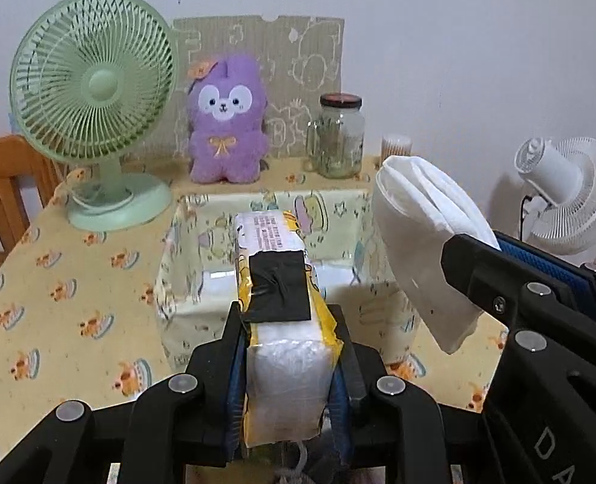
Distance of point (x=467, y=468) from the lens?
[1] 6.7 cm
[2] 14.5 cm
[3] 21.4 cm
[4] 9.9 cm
1
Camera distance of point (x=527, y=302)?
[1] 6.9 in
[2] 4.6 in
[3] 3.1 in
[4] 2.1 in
3
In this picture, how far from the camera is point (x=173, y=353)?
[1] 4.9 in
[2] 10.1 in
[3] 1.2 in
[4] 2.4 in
2
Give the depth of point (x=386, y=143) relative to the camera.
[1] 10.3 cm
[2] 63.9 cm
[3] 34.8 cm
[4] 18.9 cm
2
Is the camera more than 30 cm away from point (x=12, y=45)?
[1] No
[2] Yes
2
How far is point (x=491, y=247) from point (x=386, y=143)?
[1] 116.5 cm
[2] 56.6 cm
2
